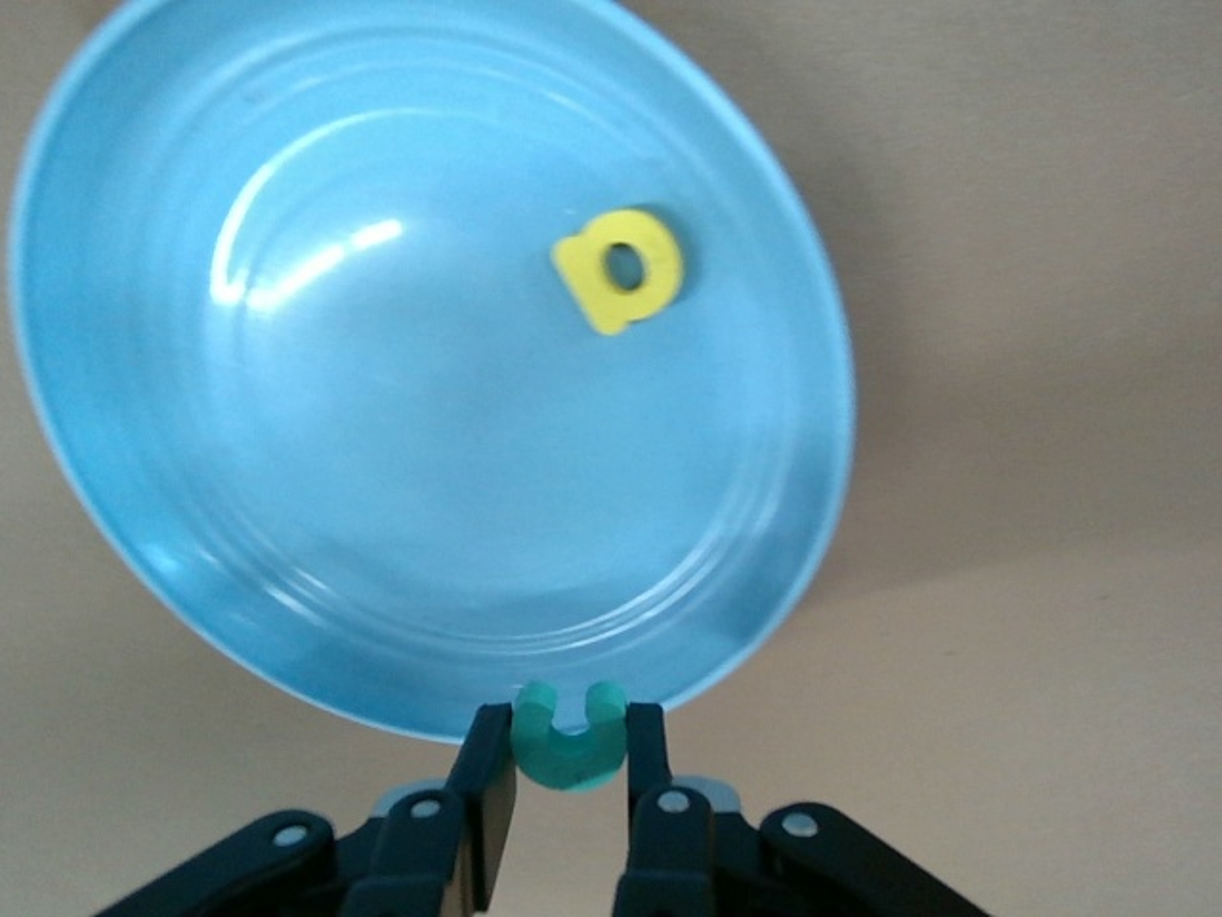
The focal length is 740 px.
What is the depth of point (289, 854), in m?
0.104
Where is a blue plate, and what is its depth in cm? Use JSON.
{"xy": [231, 480], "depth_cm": 20.3}
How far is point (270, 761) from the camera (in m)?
0.267
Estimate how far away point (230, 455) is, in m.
0.200
